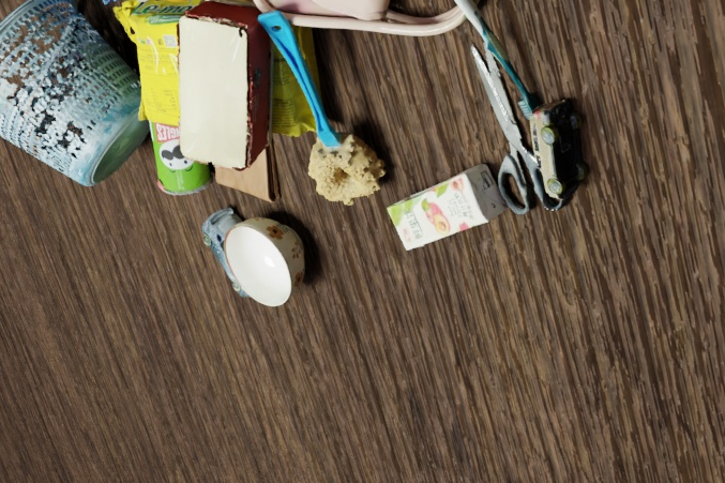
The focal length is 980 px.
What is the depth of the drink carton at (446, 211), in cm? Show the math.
Edge pixels: (397, 233), (497, 186)
Physical span parallel to the image plane ≈ 11.3 cm
Apparent span = √((497 - 397)² + (233 - 186)²) = 110 px
Depth = focal length · physical span / apparent span = 980 · 11.3 / 110 = 100.7 cm
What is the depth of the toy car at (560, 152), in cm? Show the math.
Edge pixels: (551, 103), (565, 203)
Physical span parallel to the image plane ≈ 9.1 cm
Apparent span = √((565 - 551)² + (203 - 103)²) = 101 px
Depth = focal length · physical span / apparent span = 980 · 9.1 / 101 = 88.3 cm
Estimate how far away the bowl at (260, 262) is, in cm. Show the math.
Edge pixels: (264, 217), (264, 305)
Physical span parallel to the image plane ≈ 10.9 cm
Apparent span = 305 - 217 = 88 px
Depth = focal length · physical span / apparent span = 980 · 10.9 / 88 = 121.4 cm
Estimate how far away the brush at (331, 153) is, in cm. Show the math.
Edge pixels: (258, 17), (374, 193)
Physical span parallel to the image plane ≈ 22.0 cm
Apparent span = √((374 - 258)² + (193 - 17)²) = 211 px
Depth = focal length · physical span / apparent span = 980 · 22.0 / 211 = 102.2 cm
